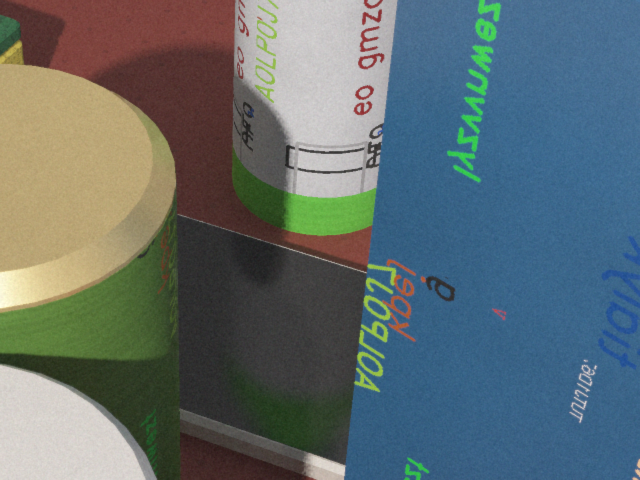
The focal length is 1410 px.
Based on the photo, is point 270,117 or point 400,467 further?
point 270,117

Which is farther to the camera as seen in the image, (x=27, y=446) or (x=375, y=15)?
(x=375, y=15)

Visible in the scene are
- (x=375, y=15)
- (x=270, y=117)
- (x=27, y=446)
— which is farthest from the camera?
(x=270, y=117)

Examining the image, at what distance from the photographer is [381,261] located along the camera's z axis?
0.264m

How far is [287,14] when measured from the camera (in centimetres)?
37.0

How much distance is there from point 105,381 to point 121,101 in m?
0.052

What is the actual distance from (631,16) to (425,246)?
0.068 m

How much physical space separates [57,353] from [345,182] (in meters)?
0.180

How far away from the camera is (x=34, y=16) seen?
1.625 feet

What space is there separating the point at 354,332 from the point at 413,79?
0.155 metres

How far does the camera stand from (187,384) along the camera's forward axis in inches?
14.27

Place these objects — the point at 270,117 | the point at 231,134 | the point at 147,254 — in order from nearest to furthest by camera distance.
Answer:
1. the point at 147,254
2. the point at 270,117
3. the point at 231,134

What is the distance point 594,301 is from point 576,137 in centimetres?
3.1

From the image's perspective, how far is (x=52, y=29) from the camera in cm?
49.0

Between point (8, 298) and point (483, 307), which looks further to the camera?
point (483, 307)

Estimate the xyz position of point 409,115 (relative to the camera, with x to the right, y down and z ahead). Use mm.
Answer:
(15, -21, 239)

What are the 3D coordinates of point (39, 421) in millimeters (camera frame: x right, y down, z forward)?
(-43, 28, 216)

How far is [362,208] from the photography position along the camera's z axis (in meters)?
0.417

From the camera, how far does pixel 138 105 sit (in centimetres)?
46.1

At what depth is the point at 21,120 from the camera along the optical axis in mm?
256

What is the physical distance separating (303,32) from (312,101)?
0.022 meters

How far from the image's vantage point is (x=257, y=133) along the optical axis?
1.324 feet

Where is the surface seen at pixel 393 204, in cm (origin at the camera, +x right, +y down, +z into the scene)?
(1.3, -0.6, 25.3)
